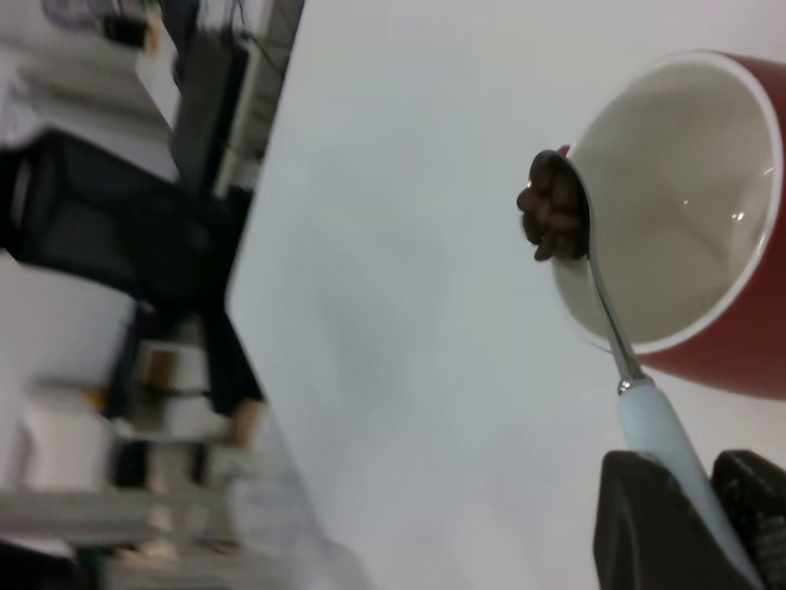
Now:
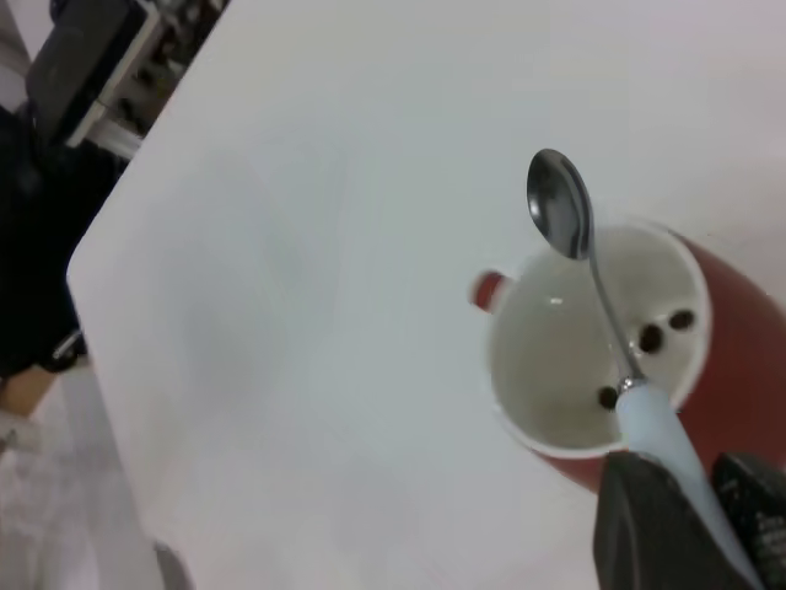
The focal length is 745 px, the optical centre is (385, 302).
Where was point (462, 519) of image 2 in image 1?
hidden
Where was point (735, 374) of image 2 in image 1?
out of view
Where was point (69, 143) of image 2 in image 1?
[215, 192]
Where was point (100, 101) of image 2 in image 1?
[231, 148]
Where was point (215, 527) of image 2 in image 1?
[386, 522]
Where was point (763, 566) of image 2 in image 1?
on the gripper
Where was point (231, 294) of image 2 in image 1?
[356, 293]
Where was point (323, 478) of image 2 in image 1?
[469, 455]
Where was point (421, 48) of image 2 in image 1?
out of view
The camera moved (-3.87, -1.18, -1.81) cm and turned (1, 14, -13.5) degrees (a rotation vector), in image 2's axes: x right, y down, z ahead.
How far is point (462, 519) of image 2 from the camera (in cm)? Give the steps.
In image 1: hidden, so can't triangulate
Depth ≈ 34.4 cm
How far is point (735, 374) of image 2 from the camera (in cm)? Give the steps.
In image 1: out of view, so can't triangulate
Depth ≈ 22.1 cm
